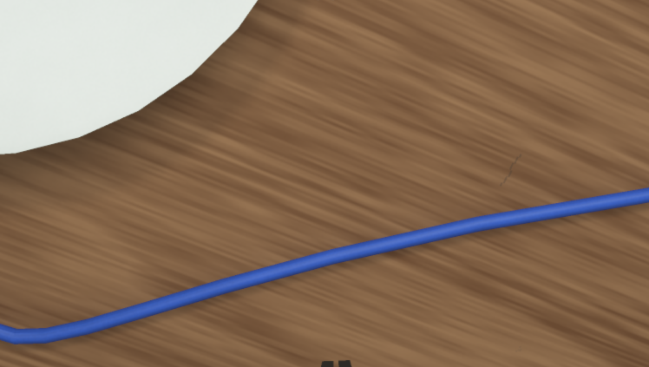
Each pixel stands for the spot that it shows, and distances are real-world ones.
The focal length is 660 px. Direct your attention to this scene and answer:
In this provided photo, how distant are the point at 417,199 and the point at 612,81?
7.1 centimetres

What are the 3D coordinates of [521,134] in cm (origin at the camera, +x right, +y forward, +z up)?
(6.2, 20.9, 1.5)

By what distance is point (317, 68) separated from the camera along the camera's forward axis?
7.95 inches

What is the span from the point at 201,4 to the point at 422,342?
0.416ft

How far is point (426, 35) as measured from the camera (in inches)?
7.96

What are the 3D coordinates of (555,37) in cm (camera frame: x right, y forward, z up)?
(7.1, 20.5, 4.5)

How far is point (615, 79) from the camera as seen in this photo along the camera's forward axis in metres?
0.21

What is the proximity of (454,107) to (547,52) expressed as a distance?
0.03 meters

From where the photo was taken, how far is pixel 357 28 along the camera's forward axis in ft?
0.66

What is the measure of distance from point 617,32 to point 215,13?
0.12 metres

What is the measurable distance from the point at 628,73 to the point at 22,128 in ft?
0.59

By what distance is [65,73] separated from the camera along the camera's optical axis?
184 millimetres

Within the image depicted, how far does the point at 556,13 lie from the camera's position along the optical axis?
0.667ft

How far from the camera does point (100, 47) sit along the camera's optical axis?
184 millimetres

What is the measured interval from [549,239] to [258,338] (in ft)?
0.33

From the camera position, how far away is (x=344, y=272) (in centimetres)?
21.4

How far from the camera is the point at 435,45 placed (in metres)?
0.20

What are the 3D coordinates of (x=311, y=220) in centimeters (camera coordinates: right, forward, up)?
(-0.4, 21.0, -1.2)
